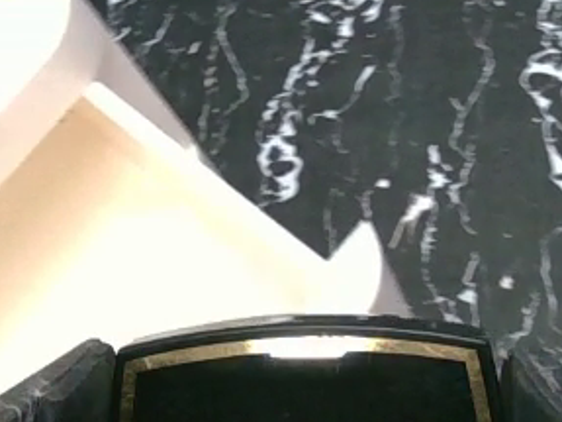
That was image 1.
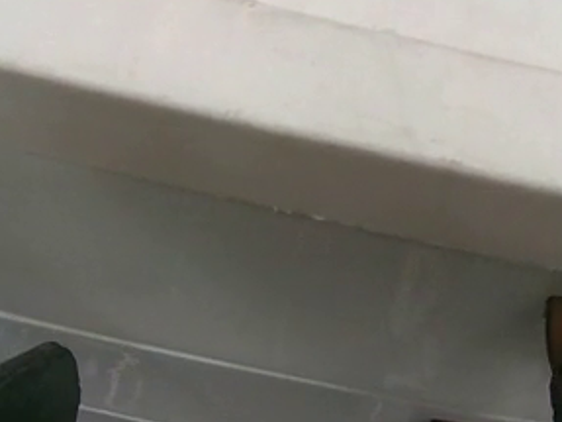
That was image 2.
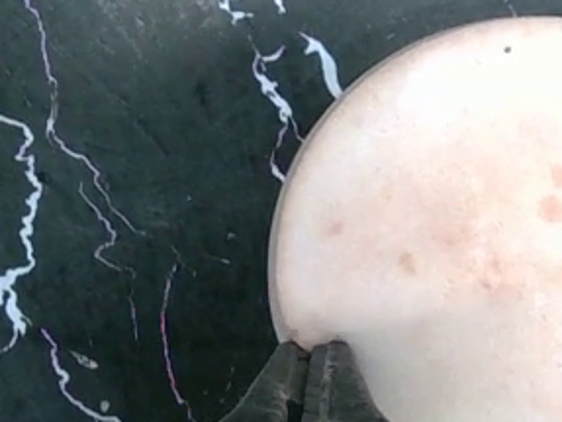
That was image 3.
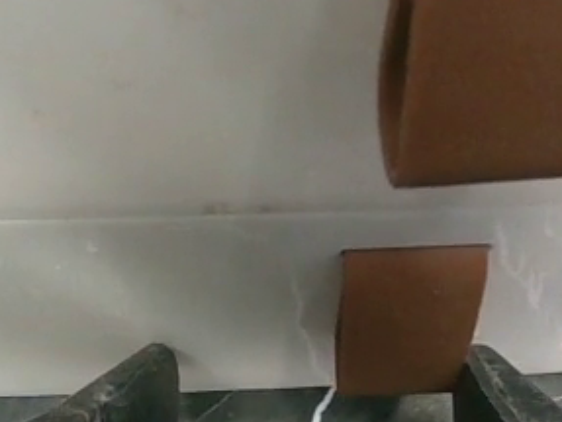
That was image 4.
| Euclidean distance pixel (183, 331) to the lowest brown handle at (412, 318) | 0.039 meters |
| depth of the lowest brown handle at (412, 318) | 0.124 meters |
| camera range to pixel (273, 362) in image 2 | 0.171 meters |
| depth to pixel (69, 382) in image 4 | 0.162 meters |
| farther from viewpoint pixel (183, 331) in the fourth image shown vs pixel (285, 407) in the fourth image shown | pixel (285, 407) in the fourth image shown |
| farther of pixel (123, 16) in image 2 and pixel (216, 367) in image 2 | pixel (216, 367) in image 2 |
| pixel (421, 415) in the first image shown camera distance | 0.124 meters |
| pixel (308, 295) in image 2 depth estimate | 0.134 meters |
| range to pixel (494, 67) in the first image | 0.486 meters |
